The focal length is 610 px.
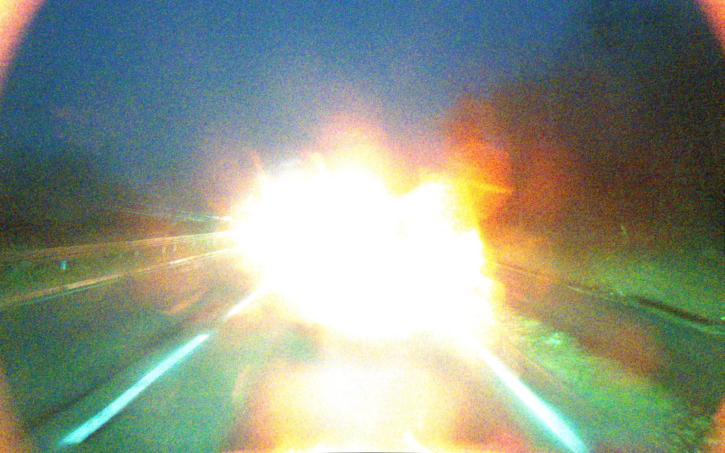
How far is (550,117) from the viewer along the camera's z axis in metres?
31.1

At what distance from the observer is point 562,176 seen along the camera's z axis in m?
25.9

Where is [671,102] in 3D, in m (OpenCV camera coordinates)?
(8.06, -3.05, 16.21)

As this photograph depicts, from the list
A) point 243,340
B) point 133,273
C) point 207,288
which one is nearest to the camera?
point 243,340

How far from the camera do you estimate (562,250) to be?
22146mm

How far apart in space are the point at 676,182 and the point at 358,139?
10299 mm

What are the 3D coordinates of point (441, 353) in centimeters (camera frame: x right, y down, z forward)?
(86, 147, 722)

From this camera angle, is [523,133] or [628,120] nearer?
[628,120]

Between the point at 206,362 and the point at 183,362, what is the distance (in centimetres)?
25

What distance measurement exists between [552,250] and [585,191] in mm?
2842

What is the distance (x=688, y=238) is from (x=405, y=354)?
10916 mm

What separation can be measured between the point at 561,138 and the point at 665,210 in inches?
507

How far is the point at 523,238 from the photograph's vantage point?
29027mm

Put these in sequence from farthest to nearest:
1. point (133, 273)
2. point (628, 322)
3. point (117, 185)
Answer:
point (117, 185) → point (133, 273) → point (628, 322)

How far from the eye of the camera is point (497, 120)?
1206 inches

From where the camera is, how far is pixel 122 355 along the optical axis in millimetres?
6850

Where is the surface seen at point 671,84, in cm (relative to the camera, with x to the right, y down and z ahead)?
(802, -348, 1611)

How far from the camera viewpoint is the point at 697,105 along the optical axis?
545 inches

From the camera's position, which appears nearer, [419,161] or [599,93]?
[419,161]

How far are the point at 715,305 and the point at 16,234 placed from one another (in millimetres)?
36996

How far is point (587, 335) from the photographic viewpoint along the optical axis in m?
7.85

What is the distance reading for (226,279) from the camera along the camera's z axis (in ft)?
50.6

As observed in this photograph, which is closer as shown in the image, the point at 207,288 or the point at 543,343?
the point at 543,343
